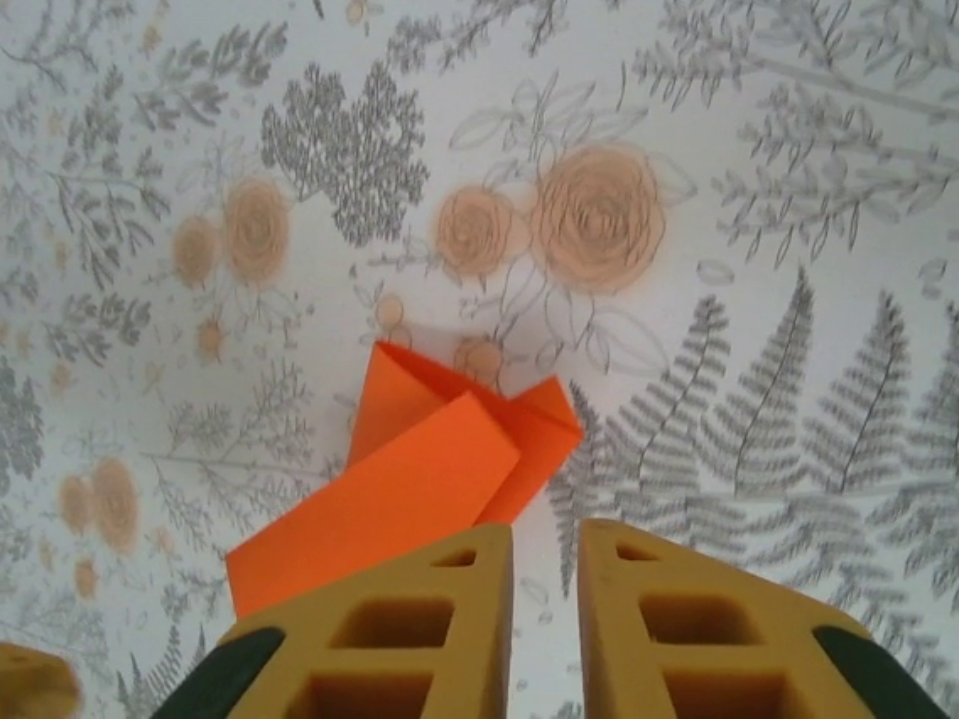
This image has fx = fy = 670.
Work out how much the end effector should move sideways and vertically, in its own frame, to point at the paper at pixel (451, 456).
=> 0.9 inches to the left / 1.3 inches down
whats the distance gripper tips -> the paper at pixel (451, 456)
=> approx 3.0 inches
